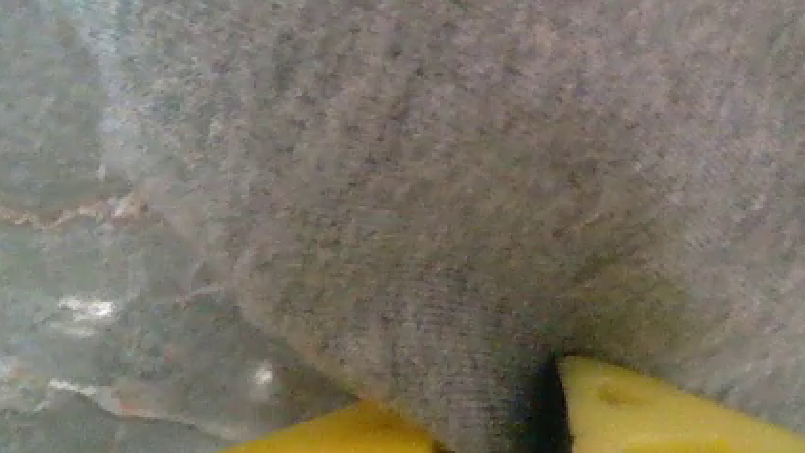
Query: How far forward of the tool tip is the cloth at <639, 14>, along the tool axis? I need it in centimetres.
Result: The fingertips would draw even with the cloth at <639, 14> after a forward move of 1.0 centimetres.
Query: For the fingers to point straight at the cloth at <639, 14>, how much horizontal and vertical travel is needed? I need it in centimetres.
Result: The end effector points straight at the cloth at <639, 14> after shifting 1.5 centimetres right and 4.7 centimetres up.
